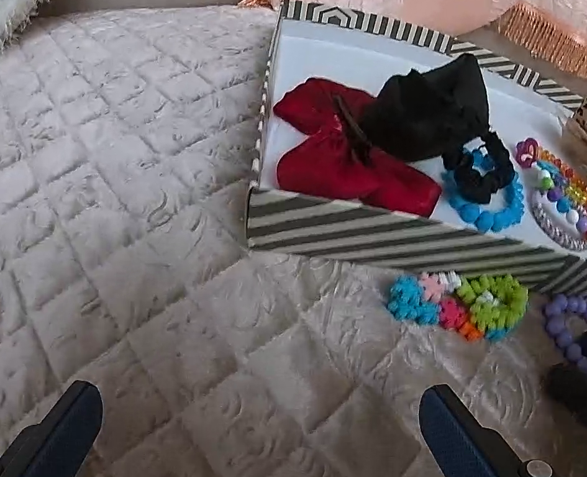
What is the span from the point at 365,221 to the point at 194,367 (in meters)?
0.080

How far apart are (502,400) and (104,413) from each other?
6.11 inches

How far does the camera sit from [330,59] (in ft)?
0.893

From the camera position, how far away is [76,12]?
1.211ft

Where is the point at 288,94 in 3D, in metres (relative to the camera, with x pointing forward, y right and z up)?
(0.211, -0.002, 0.084)

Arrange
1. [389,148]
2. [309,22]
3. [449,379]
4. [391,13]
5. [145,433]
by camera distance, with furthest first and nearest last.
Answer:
[391,13], [309,22], [389,148], [449,379], [145,433]

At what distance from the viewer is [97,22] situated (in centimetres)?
30.9

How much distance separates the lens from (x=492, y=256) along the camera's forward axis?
146mm

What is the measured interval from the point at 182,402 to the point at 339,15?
0.297 metres

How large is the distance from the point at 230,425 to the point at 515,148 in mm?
268

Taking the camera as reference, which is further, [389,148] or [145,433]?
[389,148]

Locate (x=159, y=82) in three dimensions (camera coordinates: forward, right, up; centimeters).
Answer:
(23.6, -8.8, 10.9)

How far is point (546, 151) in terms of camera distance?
249 mm

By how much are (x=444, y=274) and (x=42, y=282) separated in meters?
0.172

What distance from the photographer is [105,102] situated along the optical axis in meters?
0.218

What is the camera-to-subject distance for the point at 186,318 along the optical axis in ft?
0.446

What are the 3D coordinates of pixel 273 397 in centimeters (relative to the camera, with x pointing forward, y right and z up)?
(12.3, -0.6, -5.4)

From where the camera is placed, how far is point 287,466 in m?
0.107

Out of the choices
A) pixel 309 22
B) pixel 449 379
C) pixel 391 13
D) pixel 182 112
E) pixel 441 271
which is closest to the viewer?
pixel 449 379

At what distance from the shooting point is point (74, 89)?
0.226m

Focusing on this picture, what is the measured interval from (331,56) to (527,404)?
0.265m

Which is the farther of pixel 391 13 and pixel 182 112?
pixel 391 13

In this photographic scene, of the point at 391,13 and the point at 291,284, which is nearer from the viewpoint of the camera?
the point at 291,284
